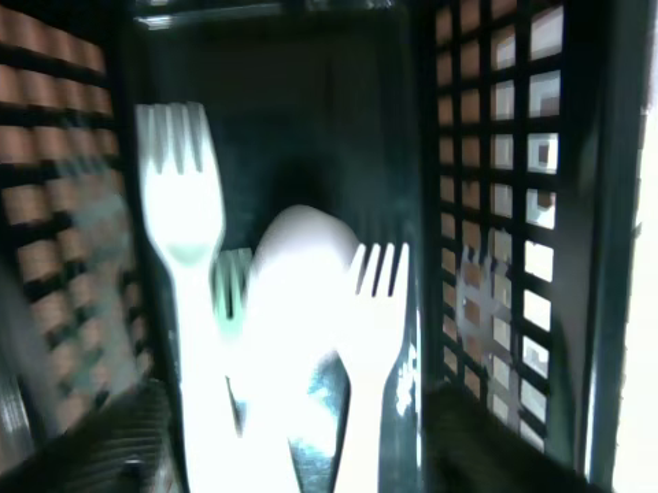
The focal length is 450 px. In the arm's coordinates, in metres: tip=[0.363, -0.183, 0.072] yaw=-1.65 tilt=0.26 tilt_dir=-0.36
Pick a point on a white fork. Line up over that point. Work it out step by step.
White fork: at (370, 334)
Spot straight below the gripper: (273, 302)
Gap right in the image ≈ 0.036 m
Gap up in the image ≈ -0.013 m
Image right, in the arm's axes = (cos(yaw), sin(yaw)) = (cos(-1.65), sin(-1.65)) = (-0.079, -0.997)
Image up, in the arm's axes = (-sin(yaw), cos(yaw)) = (0.997, -0.079)
Move = gap right · image right + gap up · image up = 0.036 · (-0.079, -0.997) + (-0.013) · (0.997, -0.079) = (-0.016, -0.035) m
New position = tip + move = (0.363, -0.183) + (-0.016, -0.035) = (0.347, -0.218) m
Length of the move = √((-0.016)² + (-0.035)²) = 0.038 m
Lined up before moving (within 0.02 m)? 0.038 ≥ 0.02, so no
